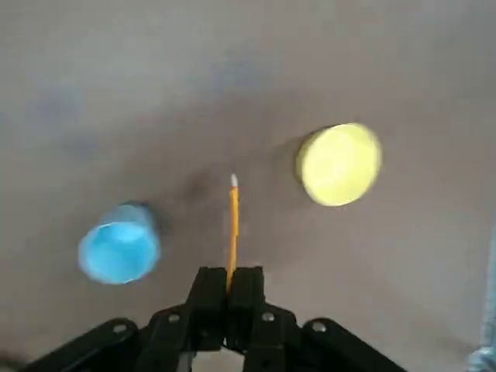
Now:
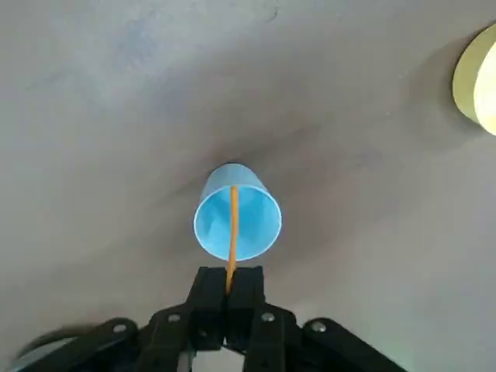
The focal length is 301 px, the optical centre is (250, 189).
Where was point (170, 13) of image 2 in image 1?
[86, 88]
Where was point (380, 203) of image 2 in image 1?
[248, 247]
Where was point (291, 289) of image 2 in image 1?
hidden
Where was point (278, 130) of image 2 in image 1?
[167, 183]
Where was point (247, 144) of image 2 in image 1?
[140, 191]
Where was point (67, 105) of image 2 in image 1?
out of view
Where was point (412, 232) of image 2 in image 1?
[275, 272]
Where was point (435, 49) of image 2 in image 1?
[285, 139]
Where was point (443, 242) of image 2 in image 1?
[299, 282]
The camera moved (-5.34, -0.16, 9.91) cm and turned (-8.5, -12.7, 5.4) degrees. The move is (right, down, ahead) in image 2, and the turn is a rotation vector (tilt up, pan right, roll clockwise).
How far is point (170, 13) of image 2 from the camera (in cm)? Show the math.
Same point in image 1: (86, 88)
Lens distortion: small
Corrected for the turn = (86, 88) rotated by (8.5, 12.7, -5.4) degrees = (148, 60)
Disparity in y = 60 − 13 = 47 px
Pixels from centre = 60 − 189 = -129 px
Depth = (focal length × move down − pixels from centre × move ahead) / disparity = (301 × (-0.16) − (-129) × 9.91) / 47 = (-48.16 − (-1278.39)) / 47 = 1230.23 / 47 = 26.2 cm
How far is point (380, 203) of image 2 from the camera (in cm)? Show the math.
Same point in image 1: (248, 247)
Lens distortion: small
Corrected for the turn = (248, 247) rotated by (8.5, 12.7, -5.4) degrees = (319, 199)
Disparity in x = 319 − 380 = -61 px
Pixels from centre = 319 − 250 = 69 px
Depth = (focal length × move right − pixels from centre × move ahead) / disparity = (301 × (-5.34) − 69 × 9.91) / (-61) = (-1607.34 − 683.79) / (-61) = -2291.13 / (-61) = 37.6 cm
